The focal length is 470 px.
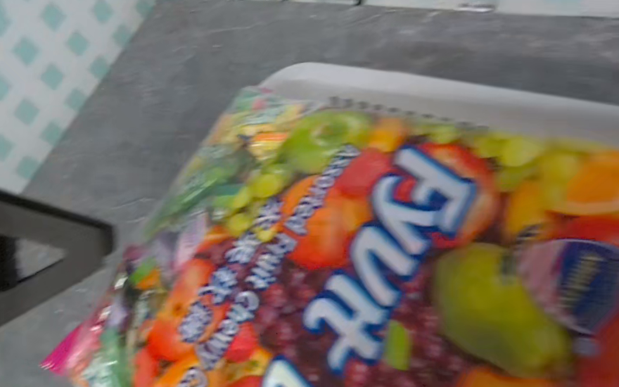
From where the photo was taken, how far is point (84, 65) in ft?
2.19

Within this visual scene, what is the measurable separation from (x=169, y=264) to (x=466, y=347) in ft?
0.45

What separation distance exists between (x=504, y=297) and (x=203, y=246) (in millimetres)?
126

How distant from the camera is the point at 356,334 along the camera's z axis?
18.5cm

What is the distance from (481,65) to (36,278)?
0.37 m

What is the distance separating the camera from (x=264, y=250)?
8.23 inches

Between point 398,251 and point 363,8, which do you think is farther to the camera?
point 363,8

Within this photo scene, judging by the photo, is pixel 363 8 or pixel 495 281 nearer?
pixel 495 281

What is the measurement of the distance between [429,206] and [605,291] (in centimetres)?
6.0

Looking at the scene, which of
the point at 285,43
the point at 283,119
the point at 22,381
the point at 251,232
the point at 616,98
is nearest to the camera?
the point at 251,232

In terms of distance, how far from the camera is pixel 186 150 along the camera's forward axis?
49.9 cm

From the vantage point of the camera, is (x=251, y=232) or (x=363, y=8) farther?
(x=363, y=8)

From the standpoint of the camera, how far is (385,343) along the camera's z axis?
182mm

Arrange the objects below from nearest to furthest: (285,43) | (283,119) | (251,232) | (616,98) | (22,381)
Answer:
(251,232) → (283,119) → (616,98) → (22,381) → (285,43)

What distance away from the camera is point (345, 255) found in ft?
0.65

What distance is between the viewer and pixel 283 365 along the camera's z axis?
0.18 meters

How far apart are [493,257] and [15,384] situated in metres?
0.46

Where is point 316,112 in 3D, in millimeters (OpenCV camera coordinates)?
(1, -40, 256)

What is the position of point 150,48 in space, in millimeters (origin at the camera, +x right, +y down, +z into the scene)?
(-222, -187, 627)

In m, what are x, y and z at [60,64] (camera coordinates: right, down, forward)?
(-0.364, -0.176, 0.635)

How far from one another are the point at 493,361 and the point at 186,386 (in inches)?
4.56

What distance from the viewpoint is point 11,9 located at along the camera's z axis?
56.4 cm

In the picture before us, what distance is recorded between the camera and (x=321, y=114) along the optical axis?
0.826 feet
